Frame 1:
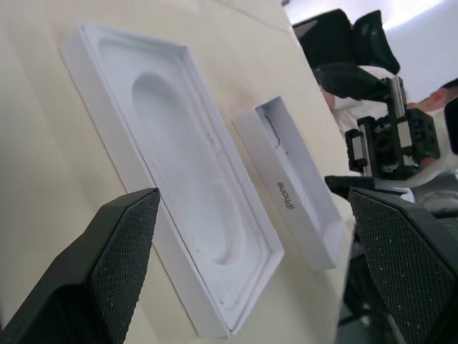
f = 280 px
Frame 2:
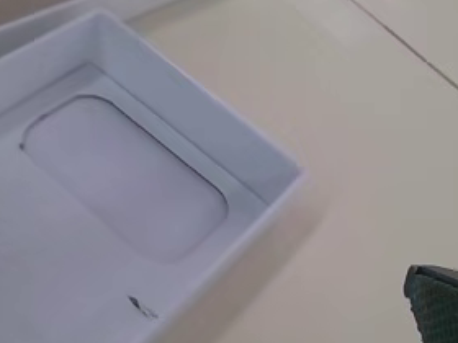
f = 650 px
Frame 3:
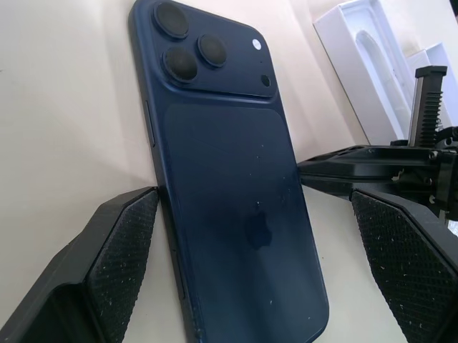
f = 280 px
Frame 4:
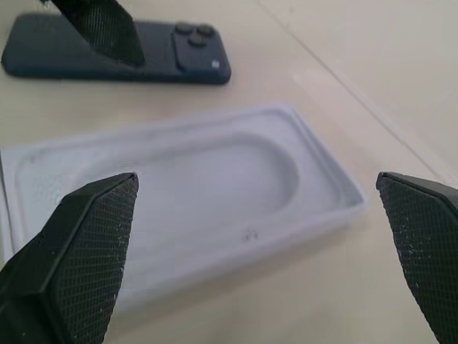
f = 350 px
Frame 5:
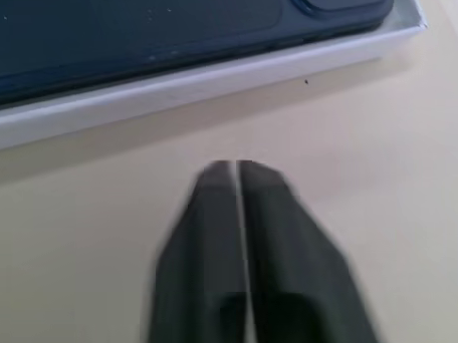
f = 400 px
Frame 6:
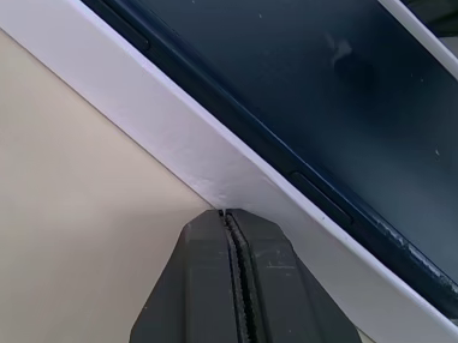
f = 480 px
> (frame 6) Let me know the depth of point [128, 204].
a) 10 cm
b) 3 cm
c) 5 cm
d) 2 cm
a
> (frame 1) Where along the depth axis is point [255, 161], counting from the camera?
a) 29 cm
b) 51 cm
a
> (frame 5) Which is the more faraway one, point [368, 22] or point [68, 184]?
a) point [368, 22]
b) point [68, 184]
a
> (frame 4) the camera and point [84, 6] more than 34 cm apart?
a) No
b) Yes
a
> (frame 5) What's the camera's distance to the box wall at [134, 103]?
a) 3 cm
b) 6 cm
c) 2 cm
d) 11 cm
d
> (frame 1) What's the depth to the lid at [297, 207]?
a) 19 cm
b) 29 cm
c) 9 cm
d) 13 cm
b
